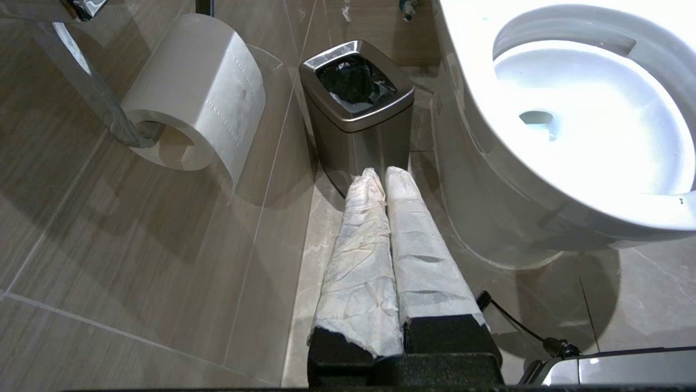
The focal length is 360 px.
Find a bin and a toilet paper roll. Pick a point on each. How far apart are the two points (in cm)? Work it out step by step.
Bin: at (359, 89), depth ~ 75.6 cm
Toilet paper roll: at (197, 93), depth ~ 23.8 cm
Difference across the image ~ 20.5 cm
Depth difference = 75.6 - 23.8 = 51.8 cm
Total distance = sqrt(difference across the image**2 + depth difference**2) = sqrt(20.5**2 + 51.8**2) = 55.7 cm
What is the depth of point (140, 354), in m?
0.31
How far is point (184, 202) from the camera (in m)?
0.38
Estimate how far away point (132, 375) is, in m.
0.30
